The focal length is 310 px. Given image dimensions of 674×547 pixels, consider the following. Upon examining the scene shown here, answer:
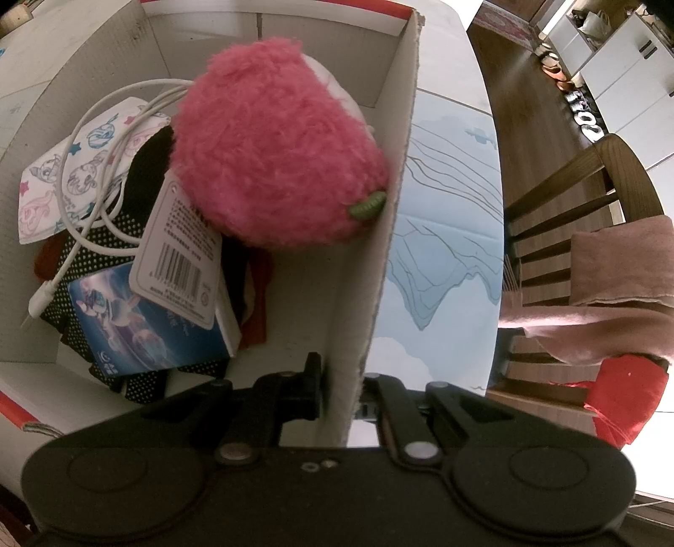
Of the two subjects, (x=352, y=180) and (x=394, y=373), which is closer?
(x=352, y=180)

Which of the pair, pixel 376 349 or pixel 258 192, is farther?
pixel 376 349

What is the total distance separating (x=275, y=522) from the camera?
1.48 inches

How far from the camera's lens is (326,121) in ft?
0.314

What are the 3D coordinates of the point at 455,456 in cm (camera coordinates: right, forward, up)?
(2.4, 5.3, -3.4)

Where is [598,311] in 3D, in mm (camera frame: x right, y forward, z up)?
(376, 328, -32)

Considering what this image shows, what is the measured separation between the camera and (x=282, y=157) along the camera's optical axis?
0.096 metres

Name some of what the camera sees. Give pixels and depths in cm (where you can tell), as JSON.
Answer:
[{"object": "wooden chair", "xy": [635, 179]}, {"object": "printed mask", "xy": [50, 180]}, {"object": "blue card pack", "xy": [139, 324], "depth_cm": 11.2}, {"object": "pink plush", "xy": [274, 155], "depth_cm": 9.6}, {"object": "white cable", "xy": [97, 130]}, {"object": "paper tag", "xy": [177, 252]}]

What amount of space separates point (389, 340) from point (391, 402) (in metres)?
0.125

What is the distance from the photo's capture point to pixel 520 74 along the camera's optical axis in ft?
4.523

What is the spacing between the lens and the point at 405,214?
0.219 m

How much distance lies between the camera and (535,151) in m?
1.232

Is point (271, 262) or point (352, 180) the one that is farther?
point (271, 262)

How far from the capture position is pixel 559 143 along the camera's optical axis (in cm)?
129.1

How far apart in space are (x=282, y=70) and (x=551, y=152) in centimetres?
177.8

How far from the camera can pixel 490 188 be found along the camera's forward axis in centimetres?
23.5

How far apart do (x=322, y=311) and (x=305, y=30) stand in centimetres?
18.8

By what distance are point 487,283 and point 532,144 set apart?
5.061 feet
